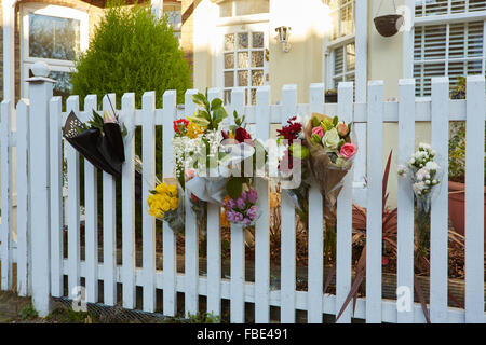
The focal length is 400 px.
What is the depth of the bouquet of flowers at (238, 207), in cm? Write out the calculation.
Opposite edges: (244, 190), (244, 228)
Actual span ~ 19.1 cm
Span in pixels = 228 - 190 = 38 px
Depth = focal length * actual span / span in pixels = 400 * 19.1 / 38 = 201.1 cm
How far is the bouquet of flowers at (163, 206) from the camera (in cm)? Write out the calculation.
Opposite edges: (173, 179), (173, 232)
Actual span ~ 28.8 cm
Span in pixels = 232 - 179 = 53 px
Depth = focal length * actual span / span in pixels = 400 * 28.8 / 53 = 217.4 cm
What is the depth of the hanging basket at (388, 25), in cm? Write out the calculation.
Opposite edges: (373, 21), (403, 21)
Actual span ~ 29.8 cm
Span in pixels = 403 - 373 = 30 px
Depth = focal length * actual span / span in pixels = 400 * 29.8 / 30 = 397.3 cm
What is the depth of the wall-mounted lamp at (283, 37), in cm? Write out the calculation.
Opposite edges: (284, 25), (284, 52)
Actual span ~ 33.9 cm
Span in pixels = 52 - 25 = 27 px
Depth = focal length * actual span / span in pixels = 400 * 33.9 / 27 = 502.2 cm
